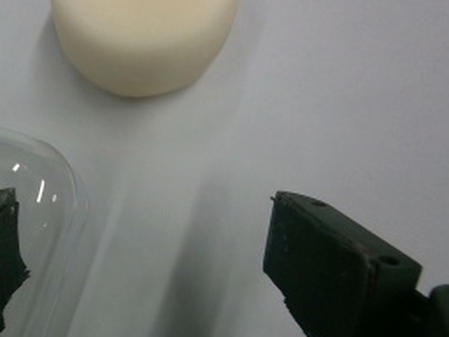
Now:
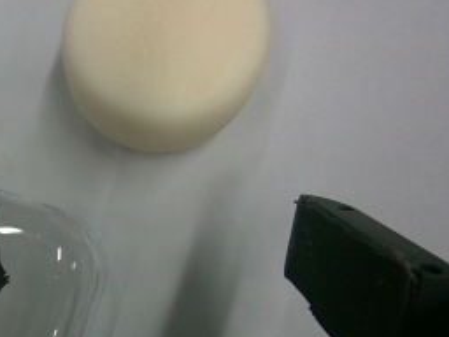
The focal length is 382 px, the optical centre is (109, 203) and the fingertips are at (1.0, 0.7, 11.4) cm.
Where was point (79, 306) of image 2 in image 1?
[59, 241]
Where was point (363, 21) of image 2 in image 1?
out of view
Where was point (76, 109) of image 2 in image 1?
[63, 54]
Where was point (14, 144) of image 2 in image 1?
[12, 87]
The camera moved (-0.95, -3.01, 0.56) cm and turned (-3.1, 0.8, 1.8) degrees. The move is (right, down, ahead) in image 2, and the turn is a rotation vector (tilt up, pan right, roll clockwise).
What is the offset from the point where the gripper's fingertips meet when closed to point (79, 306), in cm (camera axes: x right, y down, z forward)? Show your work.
Match in image 1: (59, 241)
Lens distortion: small
Corrected for the turn = (59, 241) rotated by (3.1, -0.8, -1.8) degrees = (55, 222)
Shift in y = 222 - 306 = -84 px
Pixels from centre = 222 - 203 = 19 px
Depth = (focal length · move down - pixels from centre · move ahead) / shift = (382 · (-3.01) - 19 · 0.56) / (-84) = (-1149.82 - 10.64) / (-84) = -1160.46 / (-84) = 13.8 cm
Right of the camera = (x - centre x) · depth / focal length = (79 - 109) · 13.8 / 382 = -1.1 cm
Down from the camera = (y - centre y) · depth / focal length = (306 - 203) · 13.8 / 382 = 3.7 cm
From the fingertips = (right, down, depth) - fingertips = (-1.1, 3.7, 13.8) - (1.0, 0.7, 11.4) = (-2.1, 3.0, 2.4) cm
Would closing now pinch that exact spot? no
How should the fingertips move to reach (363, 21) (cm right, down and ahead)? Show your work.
Match in image 1: out of view, so can't triangulate
Depth by eye ≈ 14.3 cm
Right of the camera ≈ 9.7 cm
Down from the camera ≈ -6.9 cm
From the fingertips = (right, down, depth) - fingertips = (9.7, -6.9, 14.3) - (1.0, 0.7, 11.4) = (8.7, -7.6, 2.9) cm
Would closing now pinch that exact spot? no
